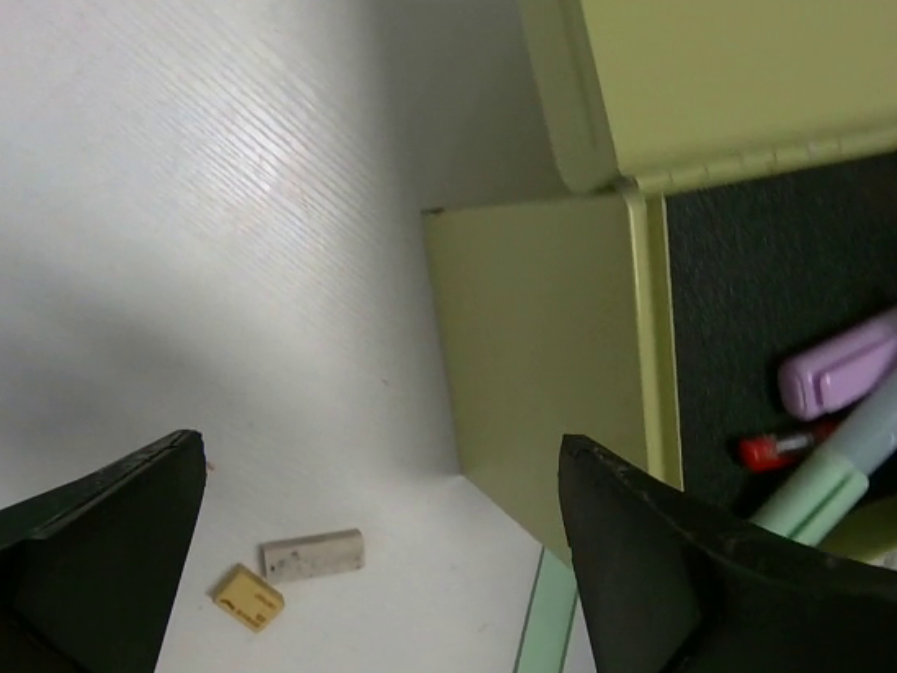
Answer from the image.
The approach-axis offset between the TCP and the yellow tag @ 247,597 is 41mm.
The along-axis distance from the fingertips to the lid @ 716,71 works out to 113mm.
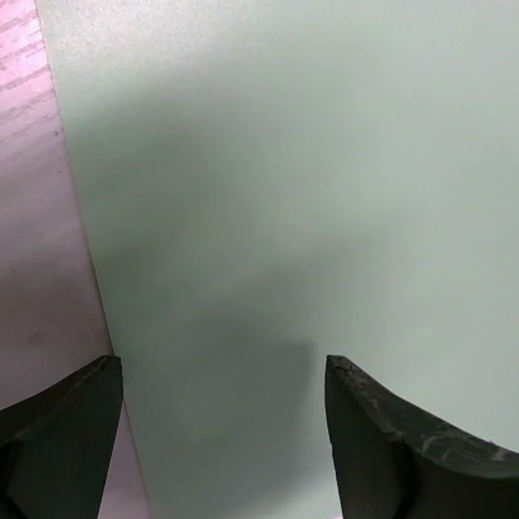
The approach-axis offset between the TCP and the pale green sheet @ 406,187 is 48mm.
